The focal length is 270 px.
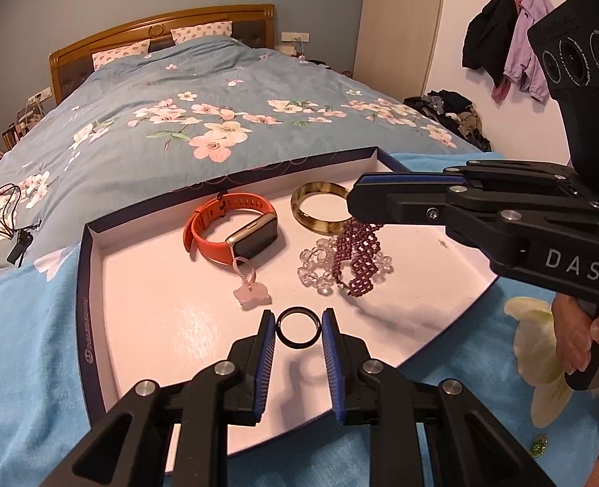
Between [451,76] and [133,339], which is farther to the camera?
[451,76]

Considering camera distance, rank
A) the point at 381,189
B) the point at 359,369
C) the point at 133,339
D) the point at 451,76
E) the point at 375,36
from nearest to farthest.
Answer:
the point at 359,369, the point at 381,189, the point at 133,339, the point at 451,76, the point at 375,36

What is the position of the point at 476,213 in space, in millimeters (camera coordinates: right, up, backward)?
(59, 10, -74)

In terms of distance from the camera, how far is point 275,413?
12.0 centimetres

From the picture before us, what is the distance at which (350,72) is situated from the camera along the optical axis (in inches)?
87.90

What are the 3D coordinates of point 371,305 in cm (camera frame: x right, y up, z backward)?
(4.9, -4.2, -17.2)

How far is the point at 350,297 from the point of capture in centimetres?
17.5

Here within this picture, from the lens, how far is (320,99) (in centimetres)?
78.5

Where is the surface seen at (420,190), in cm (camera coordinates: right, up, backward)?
(4.9, 2.2, -9.9)

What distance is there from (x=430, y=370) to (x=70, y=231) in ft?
1.460

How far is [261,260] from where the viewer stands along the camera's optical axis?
0.191 meters

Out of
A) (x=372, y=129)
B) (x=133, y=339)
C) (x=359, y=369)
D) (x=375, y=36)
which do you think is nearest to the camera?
(x=359, y=369)

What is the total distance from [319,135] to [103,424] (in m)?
0.547

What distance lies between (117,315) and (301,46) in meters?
2.483

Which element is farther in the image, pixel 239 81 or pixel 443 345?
pixel 239 81

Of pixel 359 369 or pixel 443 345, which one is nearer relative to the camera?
pixel 359 369

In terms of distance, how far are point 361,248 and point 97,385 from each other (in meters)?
0.165

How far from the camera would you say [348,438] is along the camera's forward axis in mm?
113

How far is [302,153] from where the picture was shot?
17.26 inches

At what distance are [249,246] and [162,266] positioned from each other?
2.73 inches

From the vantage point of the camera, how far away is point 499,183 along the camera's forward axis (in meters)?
0.098

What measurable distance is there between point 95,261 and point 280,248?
15.1cm

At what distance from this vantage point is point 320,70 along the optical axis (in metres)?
1.073
